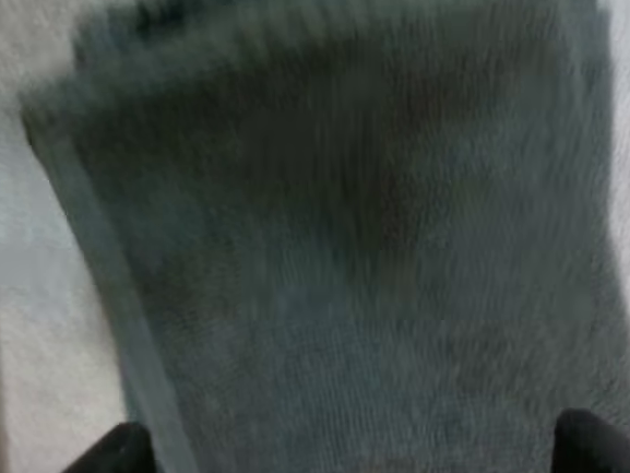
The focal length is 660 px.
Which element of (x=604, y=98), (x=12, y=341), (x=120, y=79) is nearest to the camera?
(x=120, y=79)

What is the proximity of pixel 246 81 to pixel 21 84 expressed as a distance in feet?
0.253

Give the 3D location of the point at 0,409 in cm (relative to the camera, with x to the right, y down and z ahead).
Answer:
(-12.7, 7.0, 27.2)

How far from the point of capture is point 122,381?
0.874 ft

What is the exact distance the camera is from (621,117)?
226 mm

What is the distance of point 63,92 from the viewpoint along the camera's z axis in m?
0.194

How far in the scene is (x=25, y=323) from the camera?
9.98 inches

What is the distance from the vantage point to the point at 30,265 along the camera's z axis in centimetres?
24.2

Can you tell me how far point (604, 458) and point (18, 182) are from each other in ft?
0.674

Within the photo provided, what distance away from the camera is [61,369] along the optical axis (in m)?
0.263

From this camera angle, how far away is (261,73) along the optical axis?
0.616ft

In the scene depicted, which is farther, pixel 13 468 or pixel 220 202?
pixel 13 468

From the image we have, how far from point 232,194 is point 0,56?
0.085 metres

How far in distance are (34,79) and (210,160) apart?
65 millimetres

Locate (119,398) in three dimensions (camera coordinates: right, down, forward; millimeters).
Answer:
(-79, 65, 270)

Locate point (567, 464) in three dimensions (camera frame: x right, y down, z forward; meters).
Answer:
(0.034, 0.031, 0.091)

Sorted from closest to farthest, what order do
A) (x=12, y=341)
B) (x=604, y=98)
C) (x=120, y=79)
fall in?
(x=120, y=79) < (x=604, y=98) < (x=12, y=341)

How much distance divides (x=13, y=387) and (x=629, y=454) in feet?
0.811

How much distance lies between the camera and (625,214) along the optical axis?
0.240 m

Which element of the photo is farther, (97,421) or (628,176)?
(97,421)

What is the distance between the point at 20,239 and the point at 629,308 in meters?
0.226

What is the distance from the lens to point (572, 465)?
0.089 m
